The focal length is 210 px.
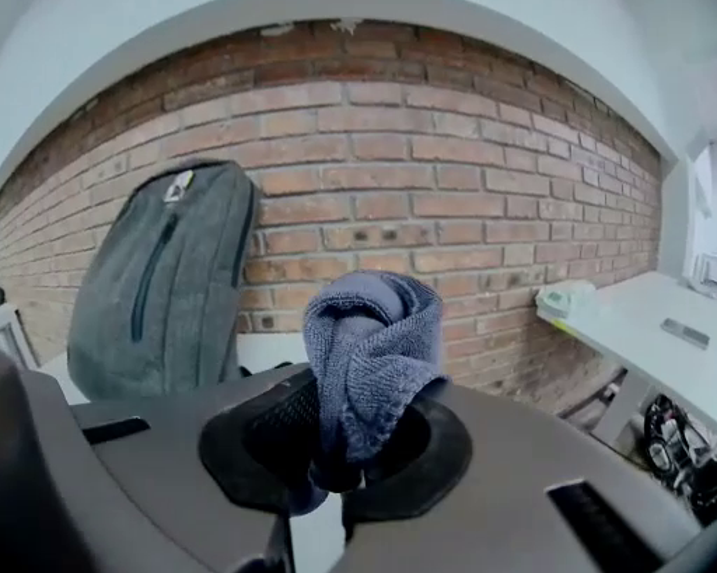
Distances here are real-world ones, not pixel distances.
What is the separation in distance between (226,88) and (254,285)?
43.5cm

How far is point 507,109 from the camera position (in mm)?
351

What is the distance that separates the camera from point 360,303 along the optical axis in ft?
0.309

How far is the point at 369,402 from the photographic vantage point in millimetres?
77

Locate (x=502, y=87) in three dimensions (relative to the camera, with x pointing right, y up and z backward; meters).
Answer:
(0.365, 0.466, -0.330)

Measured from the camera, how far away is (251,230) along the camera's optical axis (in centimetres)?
29.6

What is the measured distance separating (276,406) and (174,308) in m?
0.206

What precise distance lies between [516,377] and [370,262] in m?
0.626

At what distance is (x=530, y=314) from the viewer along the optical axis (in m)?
0.525

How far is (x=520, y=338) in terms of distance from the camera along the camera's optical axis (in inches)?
21.50

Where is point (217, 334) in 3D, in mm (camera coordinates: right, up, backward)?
(-165, -61, -222)

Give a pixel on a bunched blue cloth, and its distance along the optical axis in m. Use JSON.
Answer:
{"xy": [364, 359], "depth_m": 0.083}

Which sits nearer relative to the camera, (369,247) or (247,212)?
(247,212)

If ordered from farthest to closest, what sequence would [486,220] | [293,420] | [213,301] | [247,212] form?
1. [486,220]
2. [247,212]
3. [213,301]
4. [293,420]

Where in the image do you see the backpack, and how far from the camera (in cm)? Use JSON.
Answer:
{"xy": [156, 280], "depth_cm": 18.0}

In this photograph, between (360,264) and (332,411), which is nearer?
(332,411)

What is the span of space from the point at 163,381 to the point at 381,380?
0.236 meters

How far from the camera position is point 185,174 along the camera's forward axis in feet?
0.906

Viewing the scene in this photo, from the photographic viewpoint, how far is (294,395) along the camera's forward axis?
8.1cm
